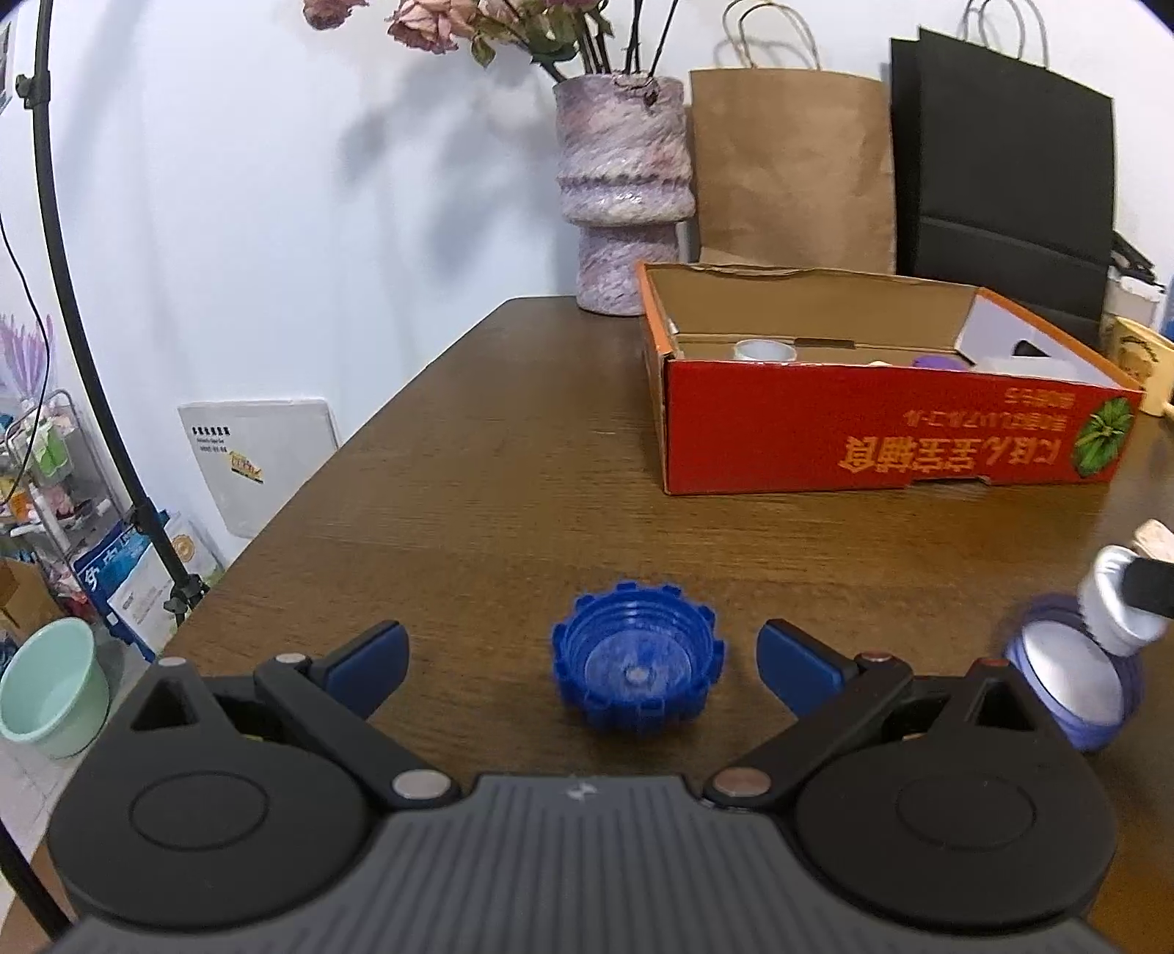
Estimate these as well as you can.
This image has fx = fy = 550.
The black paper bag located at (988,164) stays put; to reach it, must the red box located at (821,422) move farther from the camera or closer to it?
Farther.
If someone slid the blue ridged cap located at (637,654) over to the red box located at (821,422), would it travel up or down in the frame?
Up.
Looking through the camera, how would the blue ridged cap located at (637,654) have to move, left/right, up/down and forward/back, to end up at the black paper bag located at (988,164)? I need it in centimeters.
36.4 cm right, 36.0 cm up, 16.8 cm forward.
